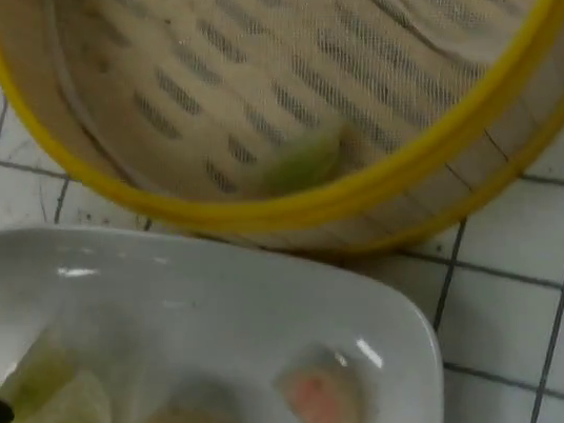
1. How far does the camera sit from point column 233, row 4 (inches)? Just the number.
16.6
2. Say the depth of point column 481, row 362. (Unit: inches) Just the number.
14.4
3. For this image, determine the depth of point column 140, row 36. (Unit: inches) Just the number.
17.3
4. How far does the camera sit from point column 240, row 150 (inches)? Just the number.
15.8
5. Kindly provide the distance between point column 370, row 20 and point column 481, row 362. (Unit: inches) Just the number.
5.7
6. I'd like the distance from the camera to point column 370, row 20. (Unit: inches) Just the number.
15.4
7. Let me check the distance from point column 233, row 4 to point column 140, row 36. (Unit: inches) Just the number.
1.8
